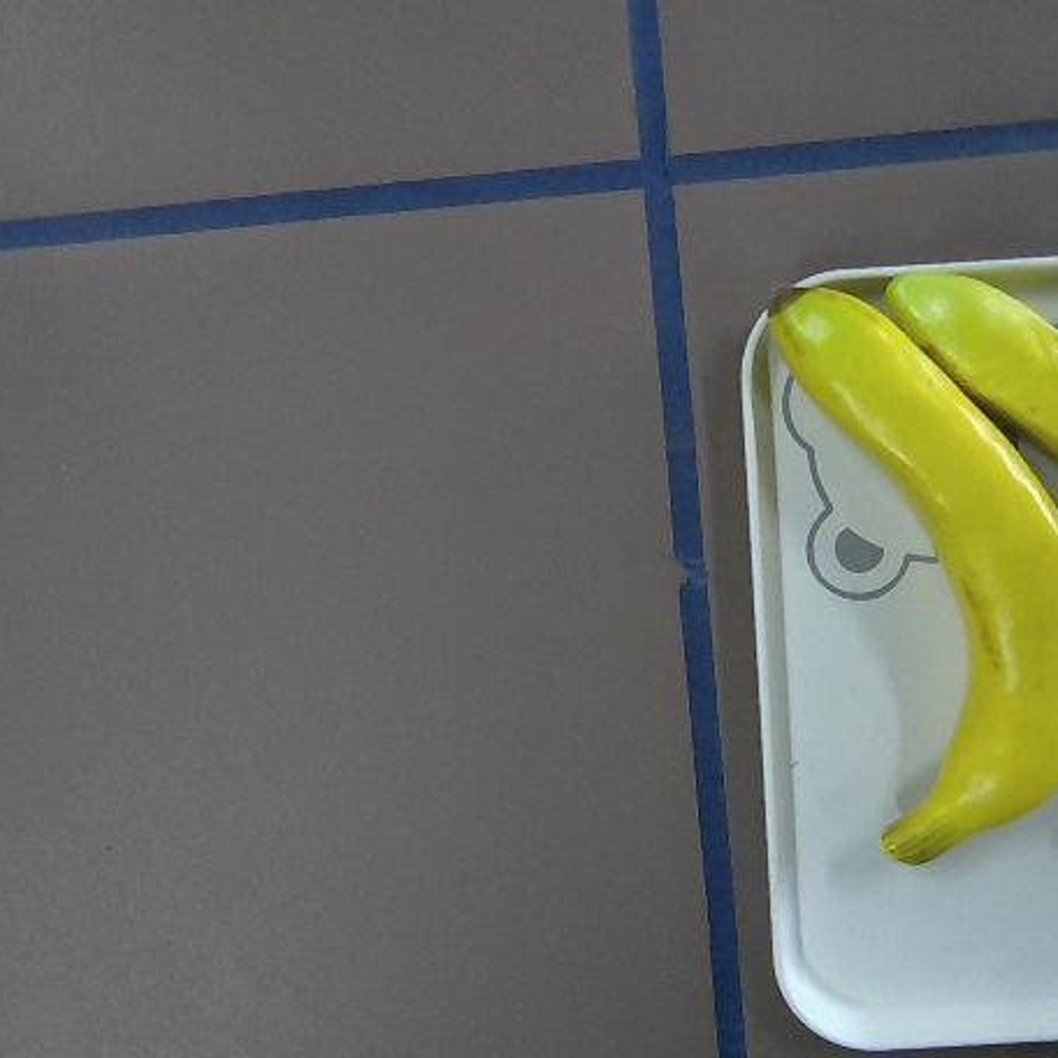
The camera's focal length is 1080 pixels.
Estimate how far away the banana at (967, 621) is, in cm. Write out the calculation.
Actual size ≈ 15.8 cm
Endpoints: (906, 336), (1010, 819)
Apparent size = √((1010 - 906)² + (819 - 336)²) = 494 px
Depth = focal length × actual size / apparent size = 1080 × 15.8 / 494 = 34.5 cm
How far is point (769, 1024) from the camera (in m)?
0.382
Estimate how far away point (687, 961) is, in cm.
38.2
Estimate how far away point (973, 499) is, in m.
0.335
